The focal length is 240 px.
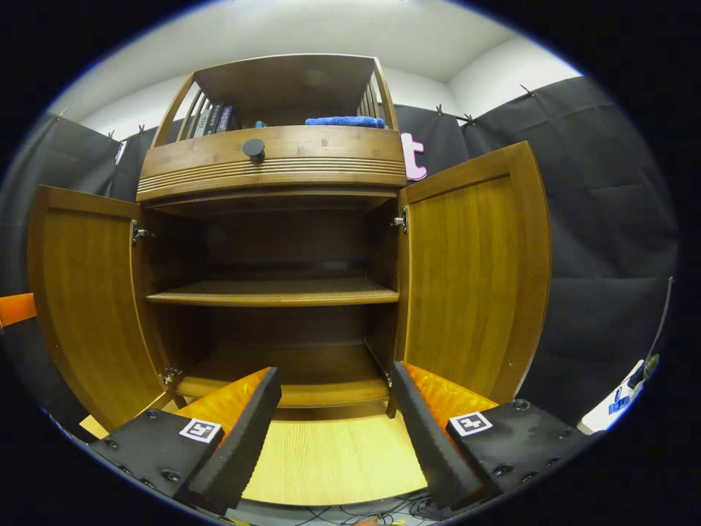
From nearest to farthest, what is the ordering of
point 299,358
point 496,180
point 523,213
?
point 523,213 < point 496,180 < point 299,358

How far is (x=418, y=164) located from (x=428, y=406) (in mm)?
1241

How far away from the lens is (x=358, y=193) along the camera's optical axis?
432 millimetres

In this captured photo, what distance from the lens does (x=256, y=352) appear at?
73.2cm

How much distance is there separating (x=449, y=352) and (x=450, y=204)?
24.9cm

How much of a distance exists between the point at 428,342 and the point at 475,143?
1.387m

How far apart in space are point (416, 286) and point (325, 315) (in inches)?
19.85

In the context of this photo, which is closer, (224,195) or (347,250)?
(224,195)

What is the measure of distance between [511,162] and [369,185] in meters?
0.280

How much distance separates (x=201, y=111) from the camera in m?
0.509

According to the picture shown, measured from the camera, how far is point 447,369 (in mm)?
310

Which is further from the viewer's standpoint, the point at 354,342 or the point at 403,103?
the point at 403,103

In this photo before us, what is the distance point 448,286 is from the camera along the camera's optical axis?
0.325 m

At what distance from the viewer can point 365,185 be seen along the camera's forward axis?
16.84 inches

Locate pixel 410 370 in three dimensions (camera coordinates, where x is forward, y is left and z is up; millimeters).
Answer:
(132, -40, -78)

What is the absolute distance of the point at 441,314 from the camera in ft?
1.112

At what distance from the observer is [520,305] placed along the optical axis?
0.659 ft

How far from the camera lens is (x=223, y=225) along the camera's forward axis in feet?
2.409

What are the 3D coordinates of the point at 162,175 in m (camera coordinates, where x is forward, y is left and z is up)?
(0.338, 0.389, 0.216)

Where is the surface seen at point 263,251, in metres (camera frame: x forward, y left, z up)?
(0.769, 0.302, 0.046)

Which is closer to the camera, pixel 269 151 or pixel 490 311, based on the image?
pixel 490 311

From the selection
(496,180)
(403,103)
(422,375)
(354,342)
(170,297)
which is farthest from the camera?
(403,103)

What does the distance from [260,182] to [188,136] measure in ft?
1.464
